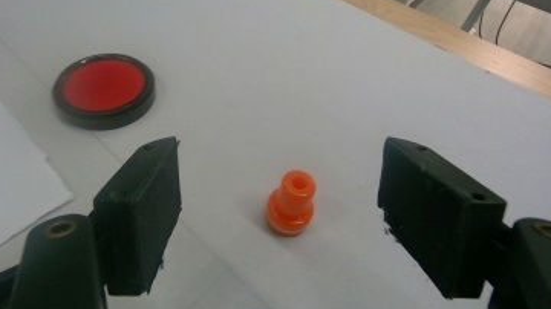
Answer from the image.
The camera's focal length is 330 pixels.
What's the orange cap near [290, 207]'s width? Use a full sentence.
The orange cap near [290, 207] measures 25 mm across.
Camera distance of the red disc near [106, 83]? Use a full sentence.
The camera's distance to the red disc near [106, 83] comes out to 237 mm.
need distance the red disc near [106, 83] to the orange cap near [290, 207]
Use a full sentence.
Between the red disc near [106, 83] and the orange cap near [290, 207], the distance is 159 mm.
